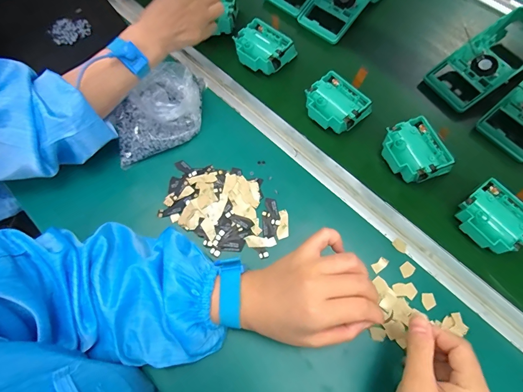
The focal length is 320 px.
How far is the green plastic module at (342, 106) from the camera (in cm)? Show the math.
Edges: (311, 85), (359, 122)
Real span ~ 8.5 cm
Apparent span = sqrt((359 - 311)**2 + (122 - 85)**2) = 61 px
Depth = focal length * real span / apparent span = 320 * 8.5 / 61 = 44.6 cm
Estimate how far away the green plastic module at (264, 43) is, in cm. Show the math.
Edges: (243, 27), (281, 68)
Real span ~ 8.5 cm
Apparent span = sqrt((281 - 243)**2 + (68 - 27)**2) = 56 px
Depth = focal length * real span / apparent span = 320 * 8.5 / 56 = 48.6 cm
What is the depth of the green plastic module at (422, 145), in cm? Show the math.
Edges: (397, 123), (433, 177)
Real span ~ 8.5 cm
Apparent span = sqrt((433 - 397)**2 + (177 - 123)**2) = 65 px
Depth = focal length * real span / apparent span = 320 * 8.5 / 65 = 41.8 cm
